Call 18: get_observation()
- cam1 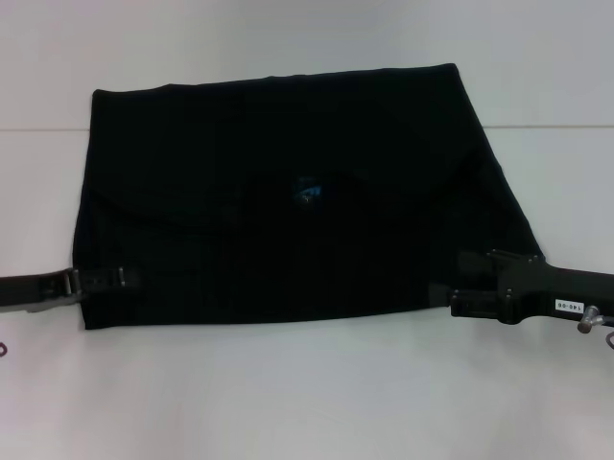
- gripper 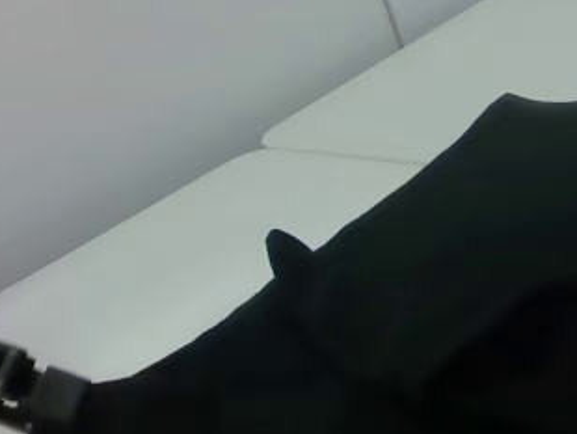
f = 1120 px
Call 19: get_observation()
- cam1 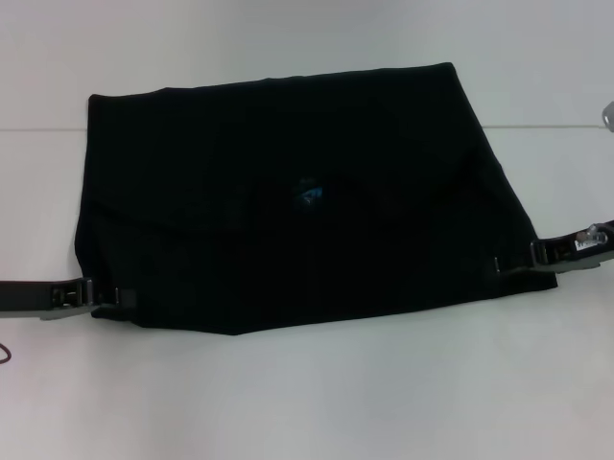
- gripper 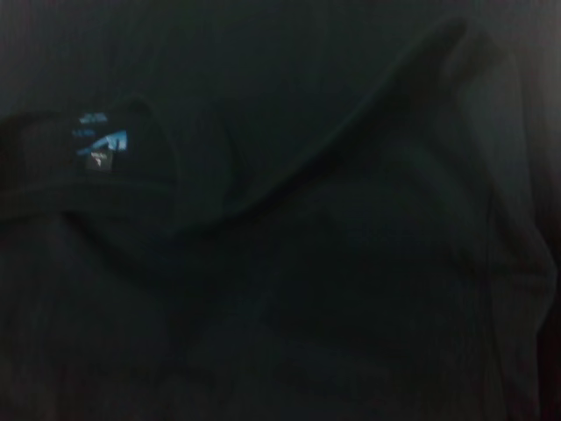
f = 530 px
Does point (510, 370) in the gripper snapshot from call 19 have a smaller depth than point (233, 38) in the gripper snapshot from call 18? Yep.
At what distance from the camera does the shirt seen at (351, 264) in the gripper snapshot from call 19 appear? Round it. Around 23 cm.
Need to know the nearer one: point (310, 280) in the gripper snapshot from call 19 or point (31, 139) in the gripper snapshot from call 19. Point (310, 280) in the gripper snapshot from call 19.
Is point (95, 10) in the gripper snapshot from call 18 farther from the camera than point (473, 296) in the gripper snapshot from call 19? Yep.
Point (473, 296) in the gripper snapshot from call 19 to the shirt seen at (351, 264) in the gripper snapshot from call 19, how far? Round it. Around 5 cm.
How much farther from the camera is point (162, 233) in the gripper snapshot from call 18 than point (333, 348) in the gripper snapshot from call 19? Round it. 55 cm.
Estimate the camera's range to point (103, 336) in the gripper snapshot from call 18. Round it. Around 65 cm.
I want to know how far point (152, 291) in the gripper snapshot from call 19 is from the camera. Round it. Around 27 cm.
